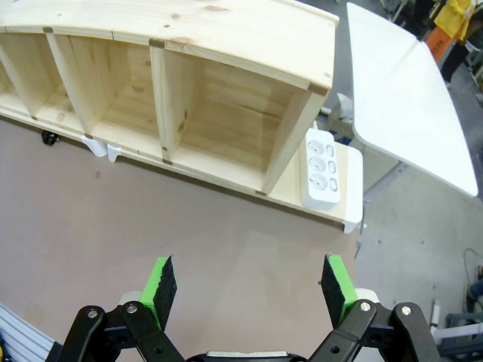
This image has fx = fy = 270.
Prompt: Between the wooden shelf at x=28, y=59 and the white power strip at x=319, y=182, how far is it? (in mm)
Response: roughly 662 mm

